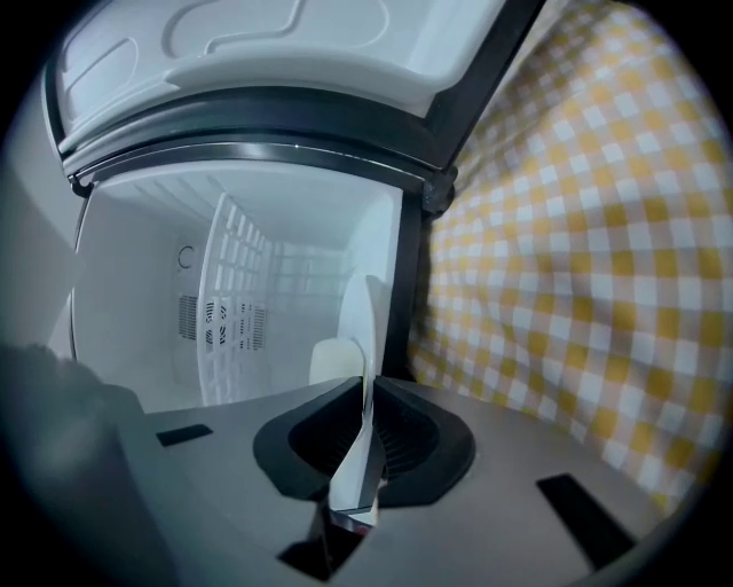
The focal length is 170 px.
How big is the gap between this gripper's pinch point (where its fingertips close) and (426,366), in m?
0.076

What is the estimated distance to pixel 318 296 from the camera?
0.325m

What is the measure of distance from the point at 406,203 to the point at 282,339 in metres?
0.310

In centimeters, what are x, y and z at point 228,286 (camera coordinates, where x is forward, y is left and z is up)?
(18.2, 17.2, 1.0)

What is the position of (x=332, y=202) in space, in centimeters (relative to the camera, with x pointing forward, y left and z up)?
(16.2, 3.5, 9.3)

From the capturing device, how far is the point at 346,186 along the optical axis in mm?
136

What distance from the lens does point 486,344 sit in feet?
0.312

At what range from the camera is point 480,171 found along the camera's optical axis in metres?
0.106

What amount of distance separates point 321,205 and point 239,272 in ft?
0.487

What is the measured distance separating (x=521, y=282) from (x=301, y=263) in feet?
1.056

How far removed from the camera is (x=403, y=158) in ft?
0.340

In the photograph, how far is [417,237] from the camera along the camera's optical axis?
148 millimetres

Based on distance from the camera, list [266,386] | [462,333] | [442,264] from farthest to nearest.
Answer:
[266,386] > [442,264] > [462,333]

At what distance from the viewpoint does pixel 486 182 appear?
102 mm

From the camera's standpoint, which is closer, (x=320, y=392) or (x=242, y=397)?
(x=320, y=392)

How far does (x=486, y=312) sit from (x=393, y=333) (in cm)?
7.4

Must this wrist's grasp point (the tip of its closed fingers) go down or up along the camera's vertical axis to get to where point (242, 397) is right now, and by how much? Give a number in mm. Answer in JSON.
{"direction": "down", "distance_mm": 117}

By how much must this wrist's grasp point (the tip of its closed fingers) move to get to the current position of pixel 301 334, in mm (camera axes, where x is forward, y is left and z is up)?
(212, 119, -24)

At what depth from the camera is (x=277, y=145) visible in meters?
0.096

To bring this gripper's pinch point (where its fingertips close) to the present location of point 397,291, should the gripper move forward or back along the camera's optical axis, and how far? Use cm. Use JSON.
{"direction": "forward", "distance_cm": 3.7}

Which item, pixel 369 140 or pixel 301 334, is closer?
pixel 369 140

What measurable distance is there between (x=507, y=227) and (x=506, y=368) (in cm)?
8.4

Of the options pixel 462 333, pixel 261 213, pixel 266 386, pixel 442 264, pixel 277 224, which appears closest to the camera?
pixel 462 333

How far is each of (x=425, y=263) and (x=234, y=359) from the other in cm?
28.6

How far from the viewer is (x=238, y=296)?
214 mm

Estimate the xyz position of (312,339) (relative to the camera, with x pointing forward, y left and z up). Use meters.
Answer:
(0.322, 0.107, -0.089)

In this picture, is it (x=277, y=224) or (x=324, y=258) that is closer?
(x=277, y=224)
